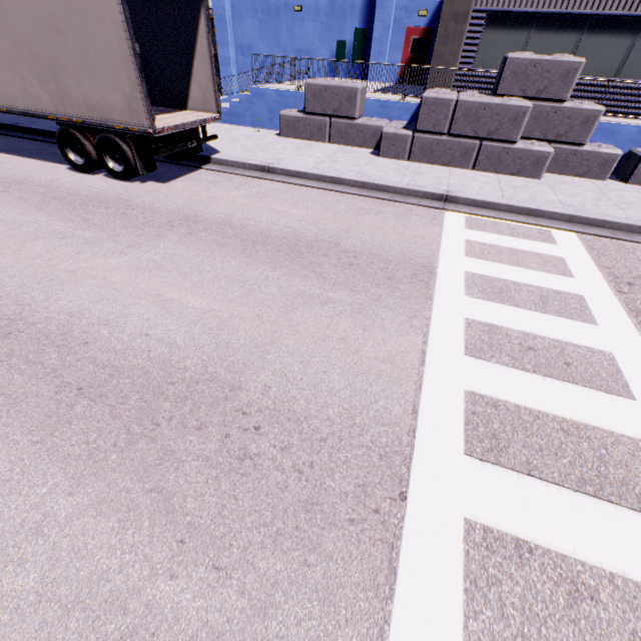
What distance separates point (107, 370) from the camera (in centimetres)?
358

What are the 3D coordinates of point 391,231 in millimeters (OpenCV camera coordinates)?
(1501, -1884, 6812)

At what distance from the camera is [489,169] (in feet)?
32.3

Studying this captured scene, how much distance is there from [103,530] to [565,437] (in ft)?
13.8

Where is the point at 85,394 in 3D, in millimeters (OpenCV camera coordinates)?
(-2435, 763, 3322)

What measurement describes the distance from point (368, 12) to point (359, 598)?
2434cm

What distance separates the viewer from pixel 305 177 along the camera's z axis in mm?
9016

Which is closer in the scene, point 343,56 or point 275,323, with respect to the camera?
point 275,323

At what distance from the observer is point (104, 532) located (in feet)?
7.88

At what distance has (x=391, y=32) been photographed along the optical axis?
17453mm

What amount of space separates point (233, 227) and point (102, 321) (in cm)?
322

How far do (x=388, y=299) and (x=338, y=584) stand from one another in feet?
11.6

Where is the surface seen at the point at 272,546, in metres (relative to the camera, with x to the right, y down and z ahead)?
(-0.36, 1.69, 2.39)

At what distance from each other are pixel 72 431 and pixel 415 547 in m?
3.17

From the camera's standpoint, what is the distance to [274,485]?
2.73 metres

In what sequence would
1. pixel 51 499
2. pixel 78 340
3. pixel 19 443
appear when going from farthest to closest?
pixel 78 340
pixel 19 443
pixel 51 499

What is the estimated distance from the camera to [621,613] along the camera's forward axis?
7.22ft

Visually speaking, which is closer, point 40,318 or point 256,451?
point 256,451

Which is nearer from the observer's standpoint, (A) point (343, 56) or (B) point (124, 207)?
(B) point (124, 207)

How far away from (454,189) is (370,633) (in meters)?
8.95

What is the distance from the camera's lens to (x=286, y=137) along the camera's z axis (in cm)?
1223

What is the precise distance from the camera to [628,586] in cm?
232

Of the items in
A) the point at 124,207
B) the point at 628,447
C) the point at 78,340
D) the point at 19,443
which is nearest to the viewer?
the point at 19,443
